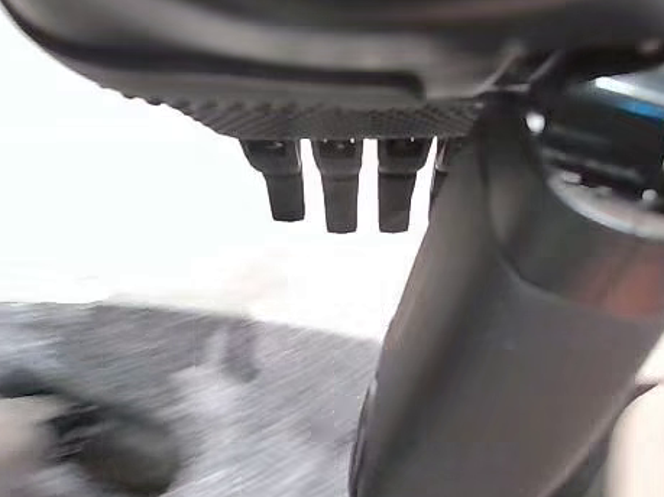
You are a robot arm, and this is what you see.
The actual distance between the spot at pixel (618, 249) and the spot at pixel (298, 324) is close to 50.8 cm.
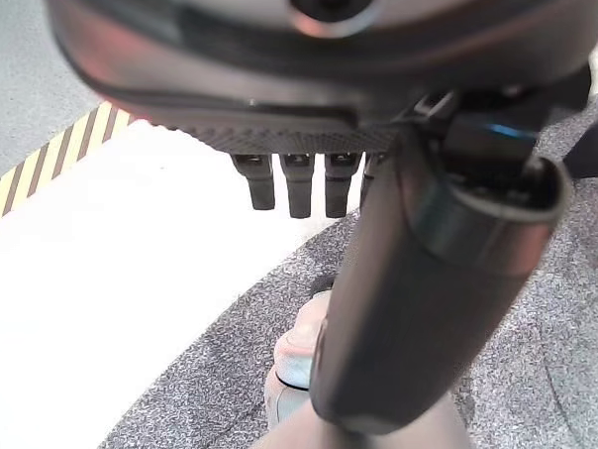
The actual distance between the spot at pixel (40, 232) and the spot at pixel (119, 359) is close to 27.8 cm.
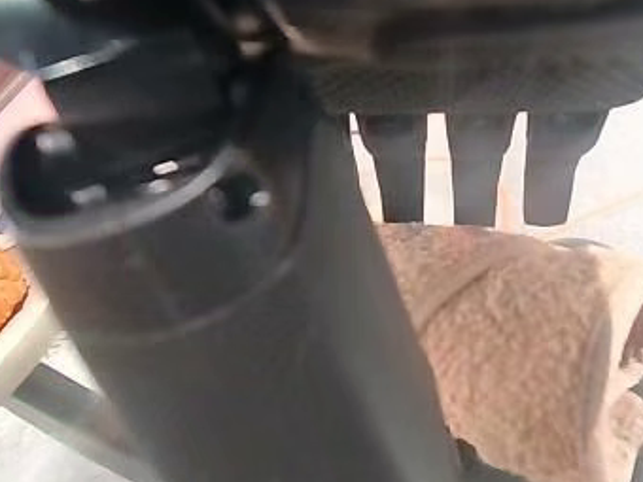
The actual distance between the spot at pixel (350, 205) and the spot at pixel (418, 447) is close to 3.2 cm.
